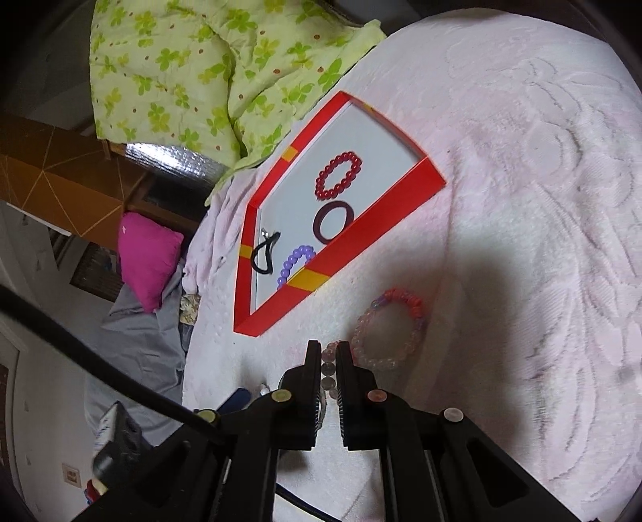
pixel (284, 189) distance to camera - 36.9 centimetres.
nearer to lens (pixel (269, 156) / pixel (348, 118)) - Pixel (348, 118).
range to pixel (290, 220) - 30.9 centimetres.
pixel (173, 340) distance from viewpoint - 74.8 centimetres.
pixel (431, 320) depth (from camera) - 13.1 centimetres.
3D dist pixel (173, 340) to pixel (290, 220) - 72.6 centimetres.
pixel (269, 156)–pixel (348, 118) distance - 40.1 centimetres.
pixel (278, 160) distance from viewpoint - 37.3 centimetres.
